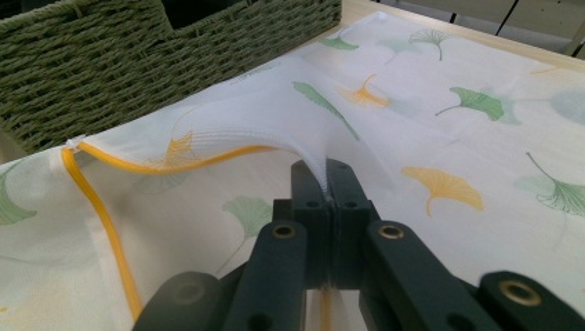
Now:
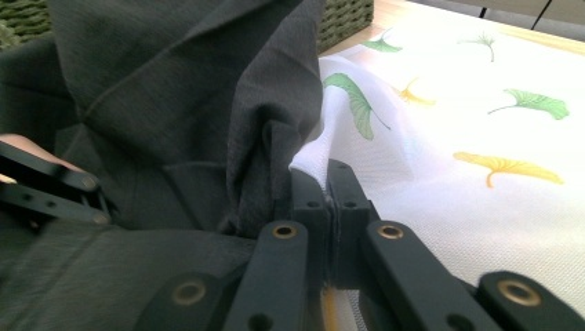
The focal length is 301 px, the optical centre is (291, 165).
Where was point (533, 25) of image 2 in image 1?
[497, 31]
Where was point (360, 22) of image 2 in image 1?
[328, 21]
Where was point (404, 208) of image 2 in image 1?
hidden
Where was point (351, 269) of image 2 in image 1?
on the gripper
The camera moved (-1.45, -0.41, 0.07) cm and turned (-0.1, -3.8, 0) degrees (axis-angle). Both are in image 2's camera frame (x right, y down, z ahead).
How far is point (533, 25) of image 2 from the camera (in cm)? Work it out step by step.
In image 1: (497, 31)
Lens distortion: small
With the camera's turn undone = (497, 31) rotated by (0.1, 3.8, 0) degrees = (528, 24)
Shift in x = 528 − 533 = -5 px, too small to triangulate
Depth ≈ 114.6 cm
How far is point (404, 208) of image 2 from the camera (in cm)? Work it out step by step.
In image 1: hidden, so can't triangulate
Depth ≈ 18.7 cm
